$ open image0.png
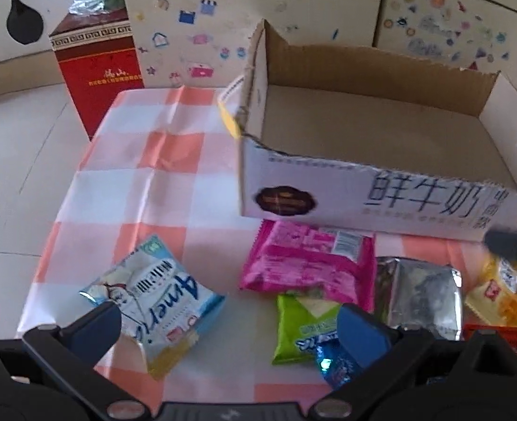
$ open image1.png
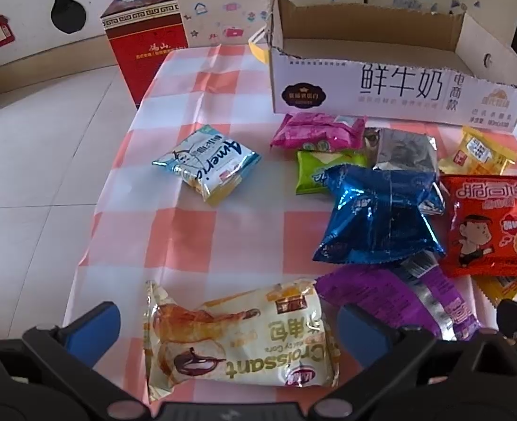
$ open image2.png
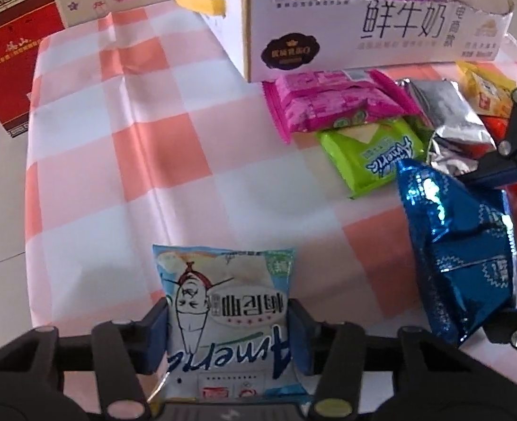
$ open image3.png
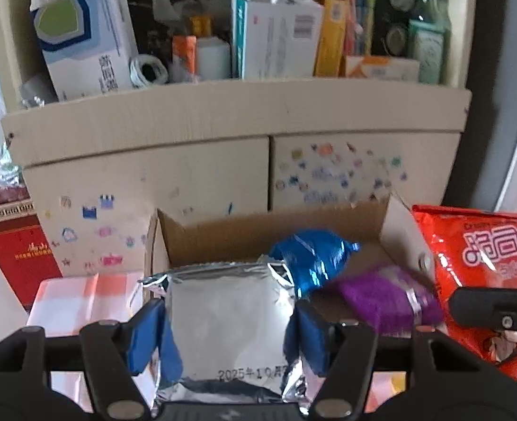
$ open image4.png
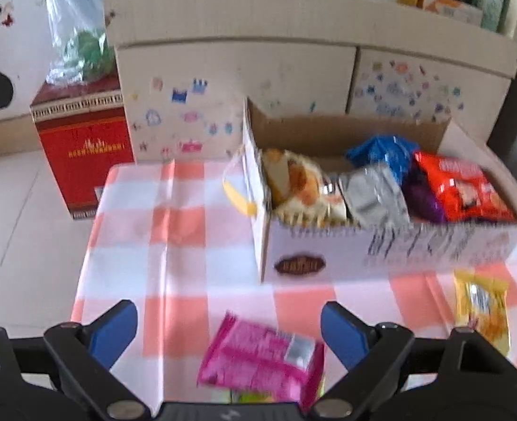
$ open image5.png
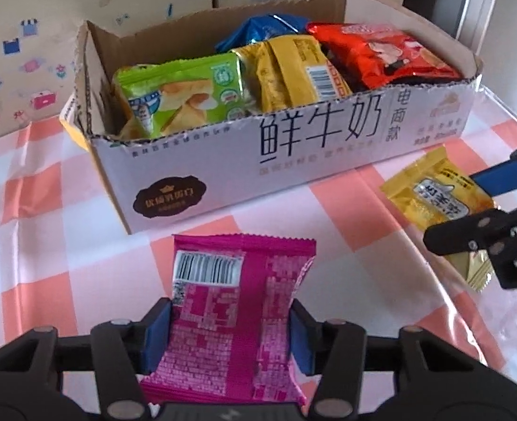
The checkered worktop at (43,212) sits 223 millimeters from the camera.
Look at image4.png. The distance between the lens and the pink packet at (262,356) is 228 millimeters.
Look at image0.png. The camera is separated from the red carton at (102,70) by 554 millimeters.
